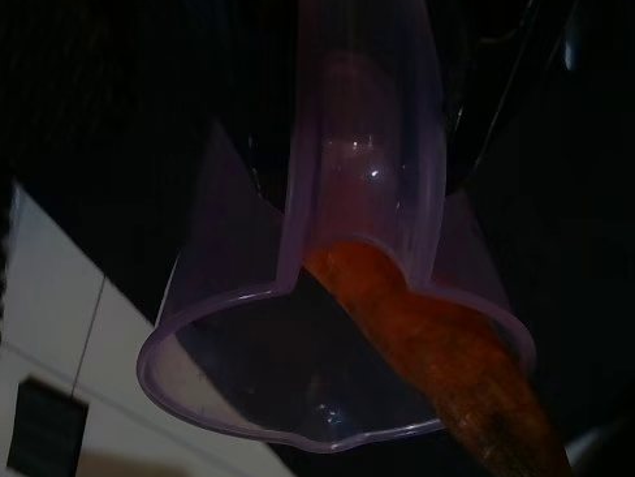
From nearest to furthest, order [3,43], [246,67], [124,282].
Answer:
[246,67] → [3,43] → [124,282]

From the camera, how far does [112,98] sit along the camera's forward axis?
76.3 cm

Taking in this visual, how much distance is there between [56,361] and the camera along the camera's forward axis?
96.5cm

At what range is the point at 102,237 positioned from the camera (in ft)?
2.87

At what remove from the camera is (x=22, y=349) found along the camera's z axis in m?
0.98

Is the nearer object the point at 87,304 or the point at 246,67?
the point at 246,67

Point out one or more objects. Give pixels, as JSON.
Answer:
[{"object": "orange carrot", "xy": [448, 382]}, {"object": "clear purple container", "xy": [331, 351]}]

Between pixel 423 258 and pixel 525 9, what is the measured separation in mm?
37

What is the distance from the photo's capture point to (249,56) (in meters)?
0.07

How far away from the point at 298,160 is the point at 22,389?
1099 millimetres

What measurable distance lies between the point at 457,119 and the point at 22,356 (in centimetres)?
111.2

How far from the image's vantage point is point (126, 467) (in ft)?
3.22

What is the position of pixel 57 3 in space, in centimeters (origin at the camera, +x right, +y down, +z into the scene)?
(-32.3, -29.2, 64.9)

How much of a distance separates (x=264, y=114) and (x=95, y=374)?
3.307 ft

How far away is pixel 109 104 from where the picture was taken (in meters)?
0.77

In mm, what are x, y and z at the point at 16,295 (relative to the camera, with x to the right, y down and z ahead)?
(-566, 106, 952)

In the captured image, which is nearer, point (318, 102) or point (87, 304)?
point (318, 102)

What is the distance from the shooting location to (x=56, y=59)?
677 mm
